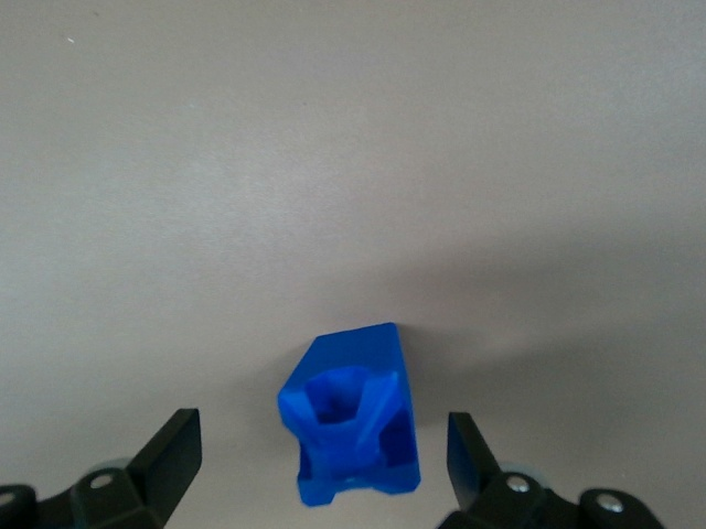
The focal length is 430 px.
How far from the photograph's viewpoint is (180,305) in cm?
23.8

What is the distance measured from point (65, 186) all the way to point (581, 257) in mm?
284

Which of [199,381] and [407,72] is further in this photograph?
[199,381]

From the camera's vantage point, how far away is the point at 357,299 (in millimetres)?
229

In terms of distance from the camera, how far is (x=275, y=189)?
0.749ft

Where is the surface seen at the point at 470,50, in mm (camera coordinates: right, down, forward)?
(57, -109, 214)

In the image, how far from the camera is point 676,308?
0.215 meters

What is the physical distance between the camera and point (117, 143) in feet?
0.768

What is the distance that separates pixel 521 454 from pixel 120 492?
202 mm

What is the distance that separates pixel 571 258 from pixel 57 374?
0.297m

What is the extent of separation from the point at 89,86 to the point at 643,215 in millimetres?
303

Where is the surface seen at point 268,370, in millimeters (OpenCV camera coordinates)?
(-50, 59, 237)

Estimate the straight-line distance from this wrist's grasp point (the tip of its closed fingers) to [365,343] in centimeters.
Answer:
4.7

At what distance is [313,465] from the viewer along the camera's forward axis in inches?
6.04

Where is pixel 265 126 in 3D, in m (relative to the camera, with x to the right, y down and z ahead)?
(-0.049, -0.074, 0.226)

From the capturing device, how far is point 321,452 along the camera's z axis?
150 mm

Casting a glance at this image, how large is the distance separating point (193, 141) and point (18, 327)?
15.4 centimetres

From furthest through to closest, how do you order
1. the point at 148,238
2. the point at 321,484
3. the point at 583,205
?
the point at 148,238, the point at 583,205, the point at 321,484

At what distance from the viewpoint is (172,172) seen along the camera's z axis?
23.3 cm

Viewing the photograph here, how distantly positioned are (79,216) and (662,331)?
32.1 centimetres

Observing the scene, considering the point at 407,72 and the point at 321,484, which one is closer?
the point at 321,484

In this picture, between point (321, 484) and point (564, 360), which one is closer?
point (321, 484)

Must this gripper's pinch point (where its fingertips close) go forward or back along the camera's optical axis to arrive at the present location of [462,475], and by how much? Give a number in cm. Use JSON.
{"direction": "back", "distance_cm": 3.4}

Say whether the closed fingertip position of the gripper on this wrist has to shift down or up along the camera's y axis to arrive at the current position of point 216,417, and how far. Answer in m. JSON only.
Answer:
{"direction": "down", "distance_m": 0.034}

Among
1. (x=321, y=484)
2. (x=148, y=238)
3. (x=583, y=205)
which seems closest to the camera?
(x=321, y=484)

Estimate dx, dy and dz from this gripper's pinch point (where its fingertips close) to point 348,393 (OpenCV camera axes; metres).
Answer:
(0.006, -0.005, 0.003)

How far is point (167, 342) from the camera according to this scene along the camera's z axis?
0.241 metres
